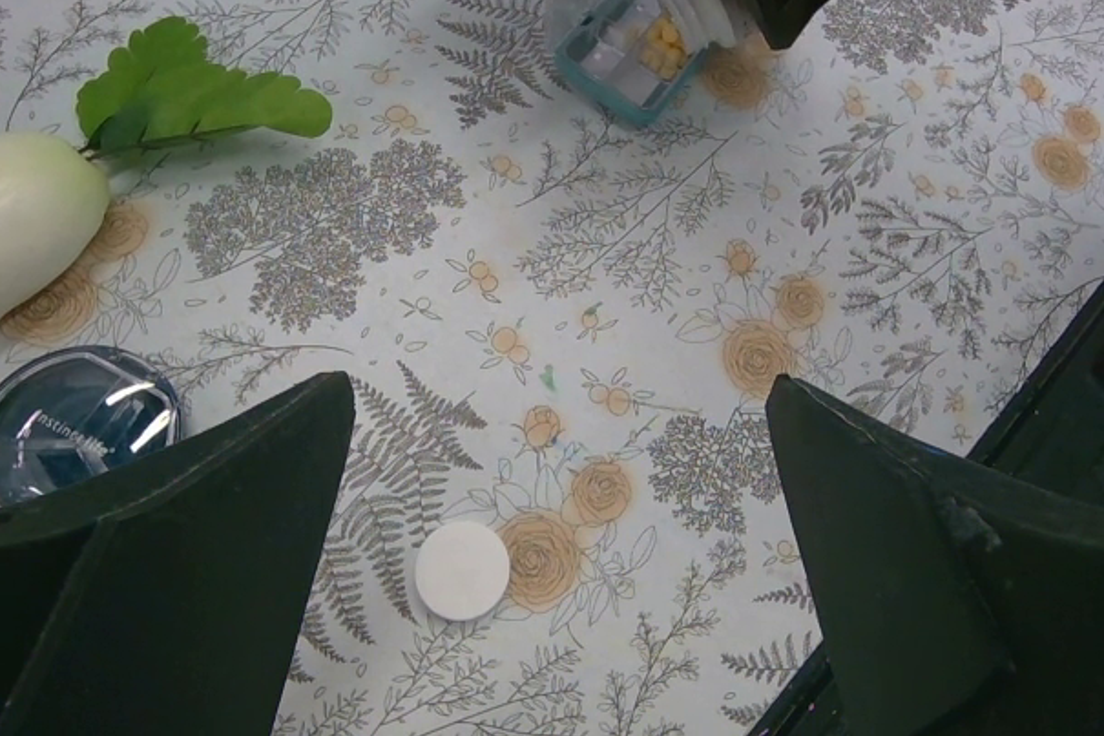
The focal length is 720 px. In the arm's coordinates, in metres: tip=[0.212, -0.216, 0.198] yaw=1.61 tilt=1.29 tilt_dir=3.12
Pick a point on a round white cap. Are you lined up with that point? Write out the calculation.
Round white cap: pixel (462, 563)
Spot straight below the gripper: (479, 505)
Gap right in the picture ≈ -0.006 m
Gap up in the picture ≈ -0.024 m
Picture right, in the arm's axes = (cos(yaw), sin(yaw)) = (cos(1.61), sin(1.61)) = (-0.039, 0.999)
Picture up, in the arm's axes = (-sin(yaw), cos(yaw)) = (-0.999, -0.039)
Move = gap right × picture right + gap up × picture up = -0.006 × (-0.039, 0.999) + (-0.024) × (-0.999, -0.039) = (0.024, -0.005) m
New position = tip + move = (0.212, -0.216) + (0.024, -0.005) = (0.236, -0.221) m
Length of the move = √(0.024² + (-0.005)²) = 0.025 m
Lined up (within 0.02 m)? 0.025 ≥ 0.02, so no
